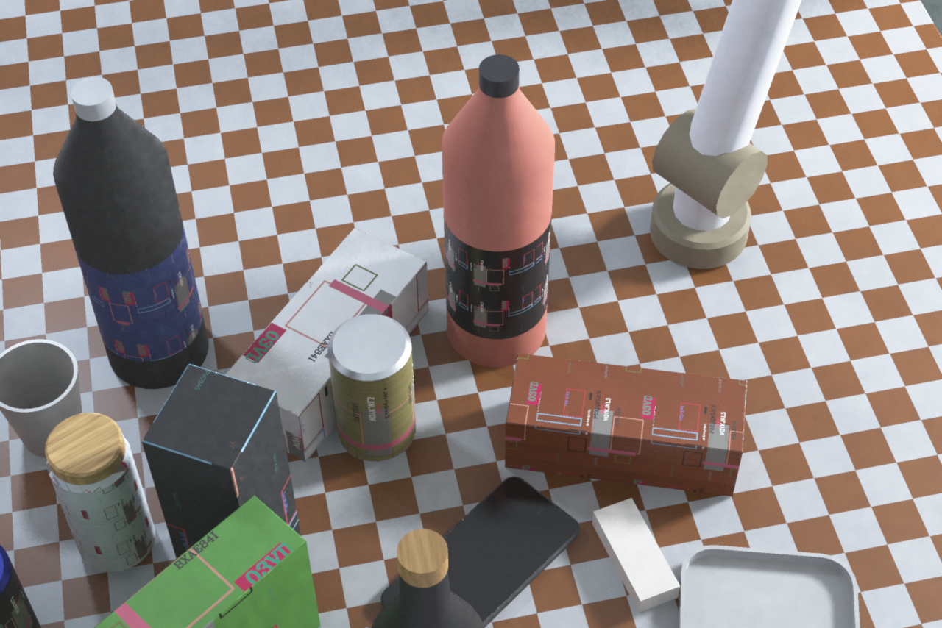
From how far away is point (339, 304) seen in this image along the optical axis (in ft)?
4.471

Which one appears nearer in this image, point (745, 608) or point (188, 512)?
point (188, 512)

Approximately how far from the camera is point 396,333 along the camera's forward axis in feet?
4.182

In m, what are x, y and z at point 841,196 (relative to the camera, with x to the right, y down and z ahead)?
(0.351, -0.111, 1.528)

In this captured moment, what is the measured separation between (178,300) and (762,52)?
52.0 cm

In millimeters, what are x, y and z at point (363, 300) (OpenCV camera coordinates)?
(-91, -12, 1365)

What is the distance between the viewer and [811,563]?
1.279 metres

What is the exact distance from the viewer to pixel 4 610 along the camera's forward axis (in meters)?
1.151

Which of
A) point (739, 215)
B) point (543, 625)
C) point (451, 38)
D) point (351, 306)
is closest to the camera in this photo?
point (543, 625)

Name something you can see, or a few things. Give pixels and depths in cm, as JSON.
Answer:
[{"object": "block", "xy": [635, 554], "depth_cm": 126.7}, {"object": "box", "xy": [217, 454], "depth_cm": 109.5}]

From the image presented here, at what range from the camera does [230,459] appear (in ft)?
3.585

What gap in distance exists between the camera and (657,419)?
1289mm

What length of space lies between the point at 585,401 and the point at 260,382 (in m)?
0.264

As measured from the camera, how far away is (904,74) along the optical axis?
5.352ft

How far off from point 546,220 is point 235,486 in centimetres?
34.7

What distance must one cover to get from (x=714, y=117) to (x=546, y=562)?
403 millimetres

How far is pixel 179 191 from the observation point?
5.042ft

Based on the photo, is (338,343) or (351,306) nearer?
(338,343)
